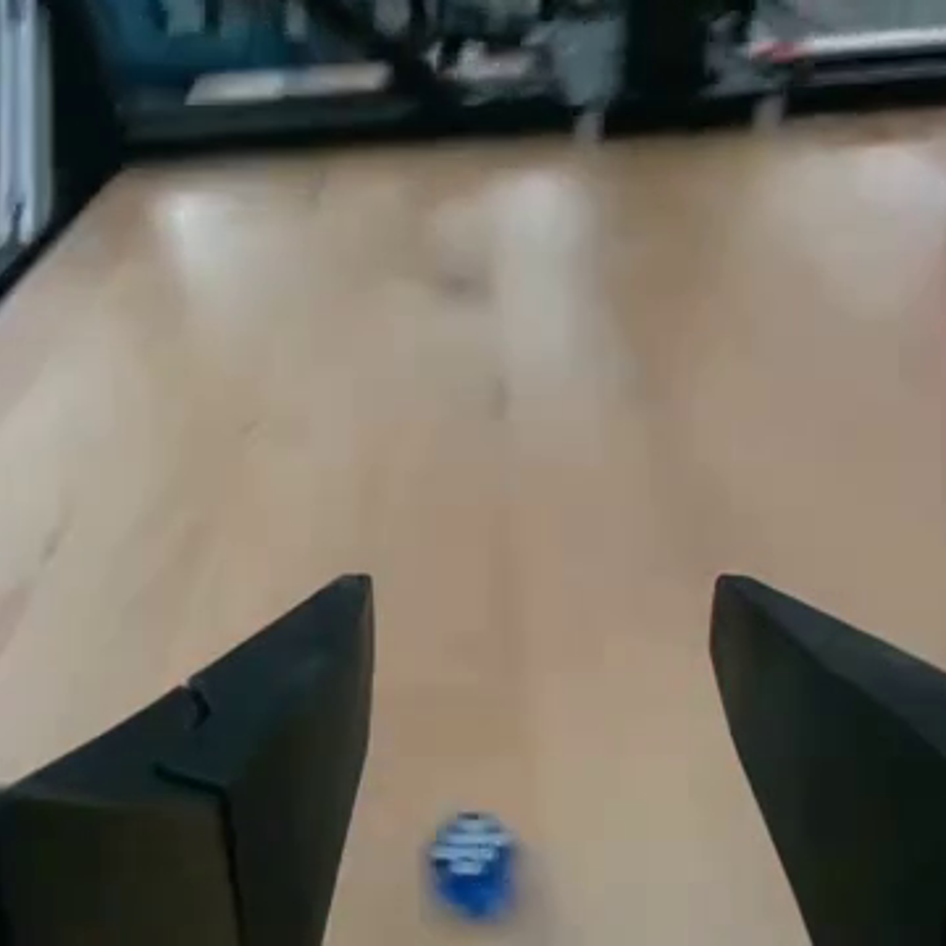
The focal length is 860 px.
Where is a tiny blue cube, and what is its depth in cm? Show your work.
Pixel: (474, 839)
Opposite edges: (432, 867), (511, 867)
Span in pixels = 511 - 432 = 79 px
Real span ~ 1.5 cm
Distance = focal length * real span / span in pixels = 860 * 1.5 / 79 = 16.3 cm
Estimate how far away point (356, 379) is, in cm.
32.3
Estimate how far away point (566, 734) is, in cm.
19.6
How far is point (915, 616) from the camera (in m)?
0.216
